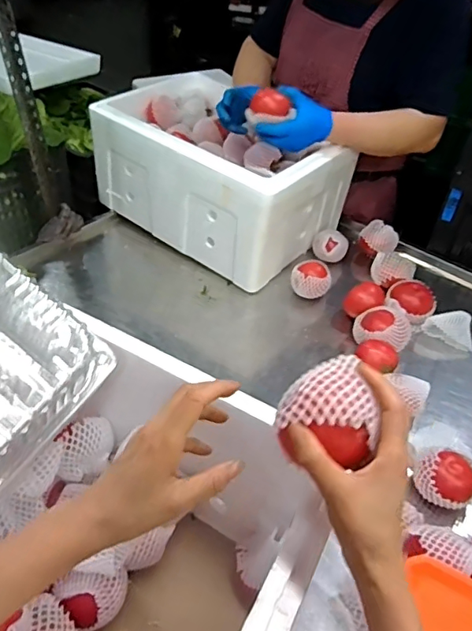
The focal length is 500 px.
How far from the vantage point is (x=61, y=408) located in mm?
461

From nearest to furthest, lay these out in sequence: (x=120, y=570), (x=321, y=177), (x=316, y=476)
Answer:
(x=316, y=476)
(x=120, y=570)
(x=321, y=177)

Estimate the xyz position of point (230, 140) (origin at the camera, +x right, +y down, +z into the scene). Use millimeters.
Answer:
(-14, -393, 1116)

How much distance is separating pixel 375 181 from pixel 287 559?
98.8 cm

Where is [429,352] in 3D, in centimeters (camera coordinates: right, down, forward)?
(36.3, 6.8, 97.2)

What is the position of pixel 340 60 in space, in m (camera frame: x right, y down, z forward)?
(0.211, -0.518, 1.021)

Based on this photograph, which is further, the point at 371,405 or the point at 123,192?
the point at 123,192

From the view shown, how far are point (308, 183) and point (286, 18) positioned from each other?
445 mm

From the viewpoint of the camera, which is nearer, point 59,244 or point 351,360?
point 351,360

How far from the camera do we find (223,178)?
95.2 centimetres

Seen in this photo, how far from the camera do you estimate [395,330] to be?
911mm

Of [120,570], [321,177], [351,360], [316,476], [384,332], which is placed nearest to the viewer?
[316,476]

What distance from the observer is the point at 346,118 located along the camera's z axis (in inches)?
39.06

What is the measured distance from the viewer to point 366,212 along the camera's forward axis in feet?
4.061

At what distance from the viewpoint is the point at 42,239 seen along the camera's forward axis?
3.542 feet

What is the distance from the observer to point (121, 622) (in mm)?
569

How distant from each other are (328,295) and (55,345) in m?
0.783

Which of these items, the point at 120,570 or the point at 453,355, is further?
the point at 453,355

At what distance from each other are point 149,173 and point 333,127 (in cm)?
39.0

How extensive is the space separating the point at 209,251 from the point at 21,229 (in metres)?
0.468

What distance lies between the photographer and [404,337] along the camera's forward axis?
2.980ft

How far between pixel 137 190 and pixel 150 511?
881mm

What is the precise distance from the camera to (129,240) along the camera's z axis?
45.70 inches
